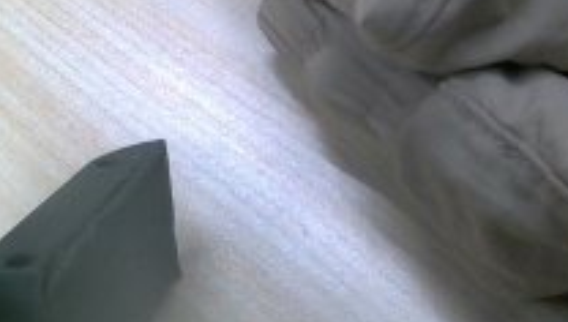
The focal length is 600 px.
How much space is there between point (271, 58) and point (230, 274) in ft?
0.15

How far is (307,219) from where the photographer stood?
108 mm

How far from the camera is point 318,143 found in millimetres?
114

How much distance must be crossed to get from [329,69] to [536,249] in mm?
46

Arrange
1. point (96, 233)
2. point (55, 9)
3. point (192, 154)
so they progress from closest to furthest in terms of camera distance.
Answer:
point (96, 233), point (192, 154), point (55, 9)

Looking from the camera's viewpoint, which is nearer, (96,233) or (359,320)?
(96,233)

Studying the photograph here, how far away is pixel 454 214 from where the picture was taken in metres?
0.09

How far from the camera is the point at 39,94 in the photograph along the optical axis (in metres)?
0.13

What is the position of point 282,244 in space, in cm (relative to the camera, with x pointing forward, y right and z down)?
(10.6, 0.0, 1.5)

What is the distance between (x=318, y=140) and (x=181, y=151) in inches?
1.03

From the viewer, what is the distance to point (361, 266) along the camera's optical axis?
10.3 cm

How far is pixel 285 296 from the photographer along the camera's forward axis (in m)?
0.10

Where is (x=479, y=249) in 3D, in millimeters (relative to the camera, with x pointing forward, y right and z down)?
(89, 30, 14)

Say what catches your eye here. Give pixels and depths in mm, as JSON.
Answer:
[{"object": "beige garment", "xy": [539, 69], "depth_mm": 81}]

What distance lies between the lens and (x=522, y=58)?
0.259ft

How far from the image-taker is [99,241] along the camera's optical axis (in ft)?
0.24

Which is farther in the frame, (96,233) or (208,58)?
(208,58)

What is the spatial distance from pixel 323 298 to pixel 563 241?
1.64 inches
